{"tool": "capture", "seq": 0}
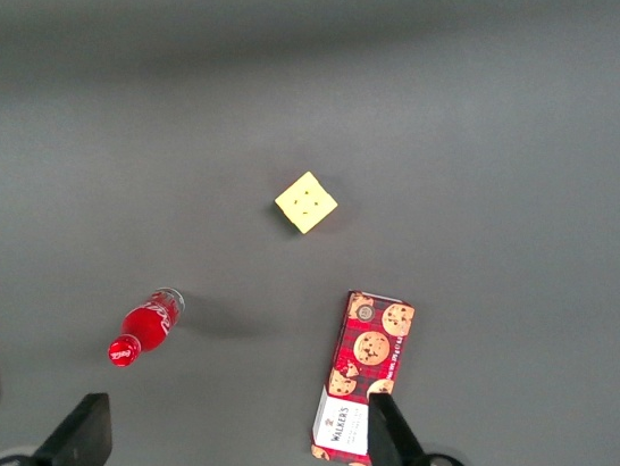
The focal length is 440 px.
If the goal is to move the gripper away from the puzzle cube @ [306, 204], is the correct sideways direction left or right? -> left
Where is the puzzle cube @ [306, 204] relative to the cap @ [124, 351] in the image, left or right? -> right
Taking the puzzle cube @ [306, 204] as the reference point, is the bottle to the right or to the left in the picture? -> left
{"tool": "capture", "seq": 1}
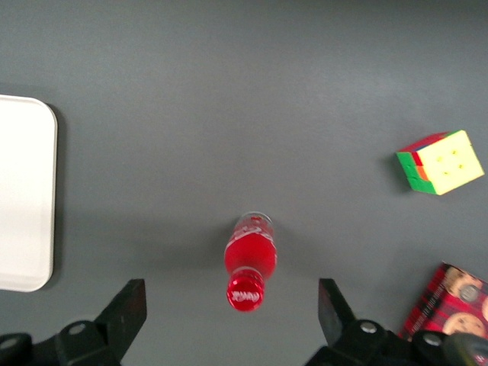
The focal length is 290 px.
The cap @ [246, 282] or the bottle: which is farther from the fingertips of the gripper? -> bottle
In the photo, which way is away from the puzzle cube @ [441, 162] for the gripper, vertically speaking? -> down
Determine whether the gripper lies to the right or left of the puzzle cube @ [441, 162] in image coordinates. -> left
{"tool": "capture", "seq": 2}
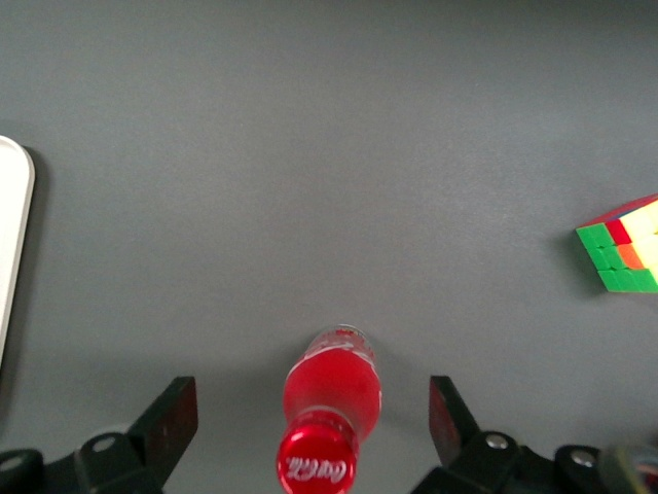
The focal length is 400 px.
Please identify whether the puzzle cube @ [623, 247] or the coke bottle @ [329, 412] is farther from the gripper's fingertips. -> puzzle cube
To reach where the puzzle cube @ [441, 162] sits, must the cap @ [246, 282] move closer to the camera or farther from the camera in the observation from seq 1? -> farther
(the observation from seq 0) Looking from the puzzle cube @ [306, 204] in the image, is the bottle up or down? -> down
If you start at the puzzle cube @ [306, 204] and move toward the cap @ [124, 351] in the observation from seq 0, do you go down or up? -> down
